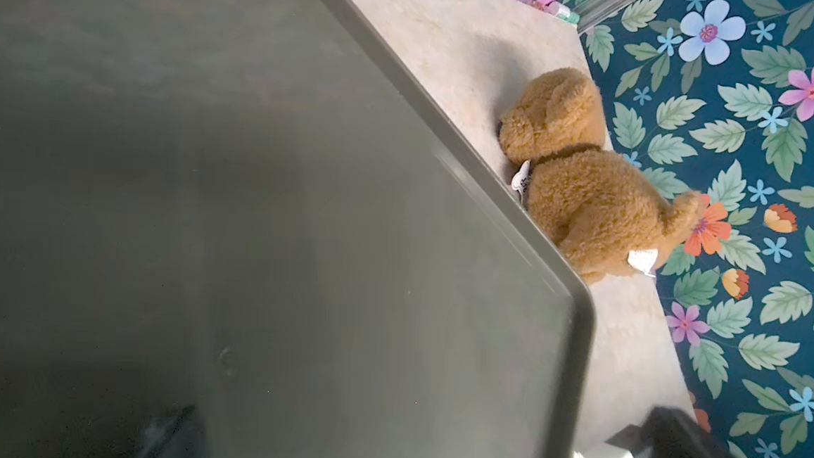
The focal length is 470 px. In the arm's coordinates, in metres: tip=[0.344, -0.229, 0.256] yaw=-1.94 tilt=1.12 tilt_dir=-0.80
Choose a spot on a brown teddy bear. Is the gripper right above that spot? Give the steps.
Brown teddy bear: pixel (592, 200)
Where the gripper would land: (330, 432)
Gap right in the image ≈ 0.333 m
Gap up in the image ≈ 0.194 m
Image right, in the arm's axes = (cos(yaw), sin(yaw)) = (cos(-1.94), sin(-1.94)) = (-0.361, -0.933)
Image up, in the arm's axes = (-sin(yaw), cos(yaw)) = (0.933, -0.361)
Move = gap right × image right + gap up × image up = 0.333 × (-0.361, -0.933) + 0.194 × (0.933, -0.361) = (0.061, -0.381) m
Target = tip + move = (0.344, -0.229) + (0.061, -0.381) = (0.405, -0.610) m
Distance to move = √(0.061² + (-0.381)²) = 0.386 m
Lined up (within 0.02 m)? 0.386 ≥ 0.02, so no
